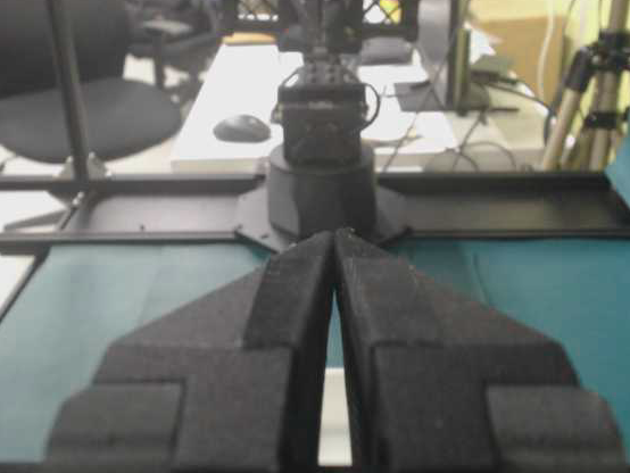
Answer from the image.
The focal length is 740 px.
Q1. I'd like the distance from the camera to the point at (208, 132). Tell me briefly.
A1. In camera coordinates, the point at (208, 132) has a depth of 1.23 meters.

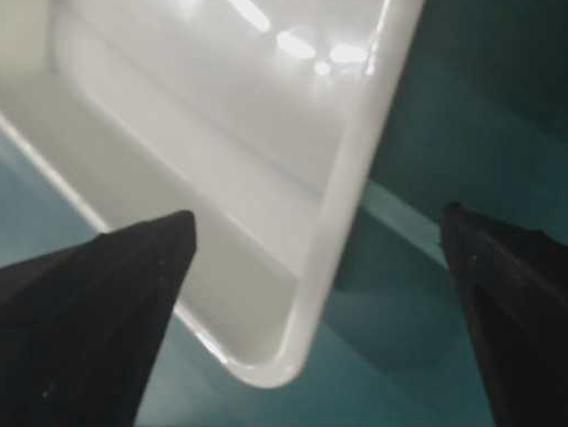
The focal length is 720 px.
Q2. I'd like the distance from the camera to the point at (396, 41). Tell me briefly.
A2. In camera coordinates, the point at (396, 41) has a depth of 0.22 meters.

